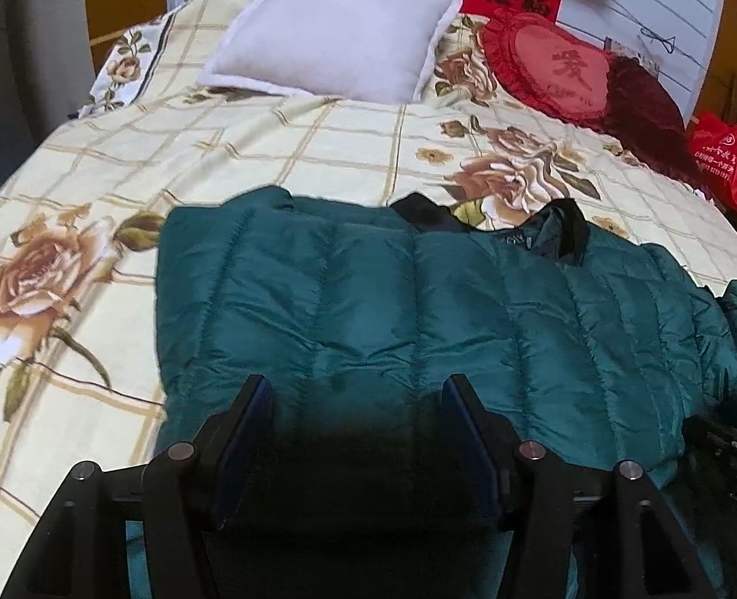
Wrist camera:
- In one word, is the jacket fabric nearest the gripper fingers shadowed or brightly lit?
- Shadowed
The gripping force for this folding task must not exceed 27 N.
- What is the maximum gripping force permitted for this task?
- 27 N
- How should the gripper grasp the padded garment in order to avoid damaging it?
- Gently, without snagging the fabric
- What's the distance to the white pillow at (334, 26) from the camera position?
- 47.5 cm from the camera.
- Say the depth of the point at (168, 104).
- Somewhere near 46.6 cm.
- Does the bed at (69, 225) fall at a range of less than 50 cm from the camera? (Y/N)
- Y.
- what is distance of the red heart cushion at (555, 66) to the camera
- The depth is 68.0 cm.
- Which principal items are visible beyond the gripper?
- Jacket, bedspread, white pillow, red cushion
